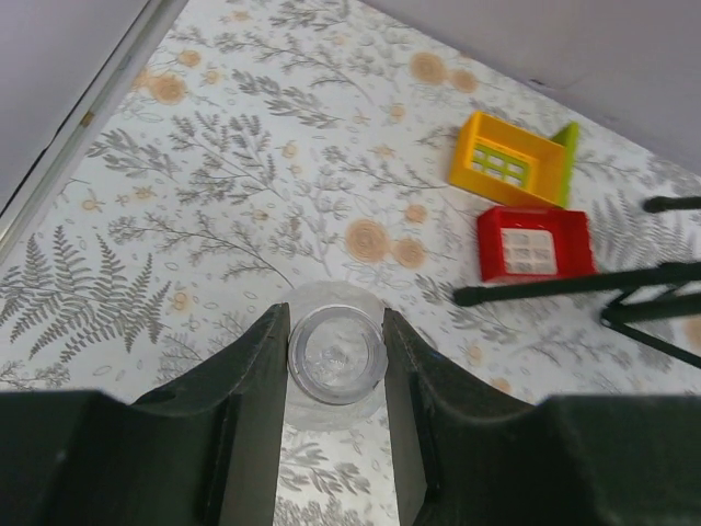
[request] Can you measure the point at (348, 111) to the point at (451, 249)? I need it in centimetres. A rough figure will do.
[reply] Straight line: 16 cm.
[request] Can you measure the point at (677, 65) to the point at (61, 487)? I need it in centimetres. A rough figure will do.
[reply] Straight line: 53 cm.
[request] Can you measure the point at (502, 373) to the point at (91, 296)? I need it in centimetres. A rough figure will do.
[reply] Straight line: 34 cm.
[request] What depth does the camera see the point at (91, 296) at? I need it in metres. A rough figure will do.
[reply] About 0.33 m from the camera.
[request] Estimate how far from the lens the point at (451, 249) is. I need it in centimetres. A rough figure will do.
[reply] That's 40 cm.
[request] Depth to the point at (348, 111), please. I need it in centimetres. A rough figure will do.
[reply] Its depth is about 41 cm.
